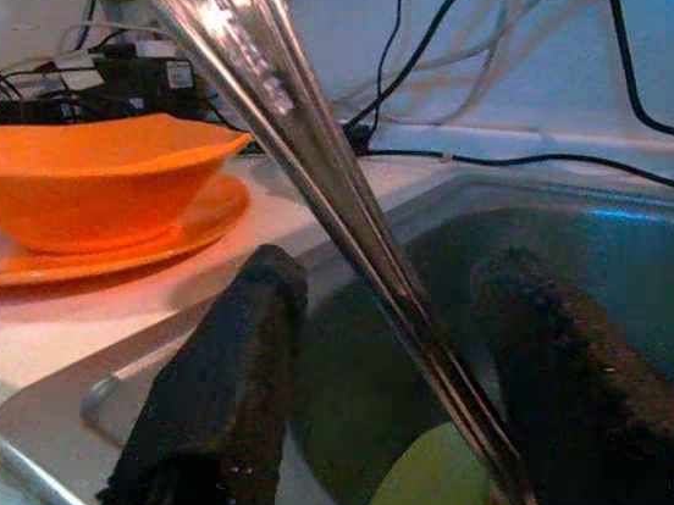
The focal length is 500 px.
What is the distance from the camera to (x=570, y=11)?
42.7cm

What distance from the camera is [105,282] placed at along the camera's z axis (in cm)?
26.9

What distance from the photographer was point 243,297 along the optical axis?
0.080 metres

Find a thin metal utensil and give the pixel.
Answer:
(327, 184)

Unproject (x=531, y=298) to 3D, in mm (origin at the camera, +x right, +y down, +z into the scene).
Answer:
(31, 7, 76)

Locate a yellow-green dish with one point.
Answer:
[419,501]

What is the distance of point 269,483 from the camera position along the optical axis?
6.9 centimetres

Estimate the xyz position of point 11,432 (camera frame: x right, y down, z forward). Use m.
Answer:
(-0.093, 0.052, 0.144)

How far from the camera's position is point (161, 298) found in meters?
0.249

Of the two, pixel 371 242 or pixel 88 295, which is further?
pixel 88 295

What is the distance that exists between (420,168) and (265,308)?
44.3 centimetres

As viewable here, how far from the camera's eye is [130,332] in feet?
0.722

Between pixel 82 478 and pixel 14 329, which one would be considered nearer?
pixel 82 478

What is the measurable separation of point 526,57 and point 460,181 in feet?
0.489

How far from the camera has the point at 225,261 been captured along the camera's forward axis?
289 mm

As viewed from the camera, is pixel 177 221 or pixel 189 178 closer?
pixel 189 178

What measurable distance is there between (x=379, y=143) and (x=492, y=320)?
0.506 meters

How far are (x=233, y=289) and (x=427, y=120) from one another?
52.2 cm

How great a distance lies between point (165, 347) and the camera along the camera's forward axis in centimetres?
19.5
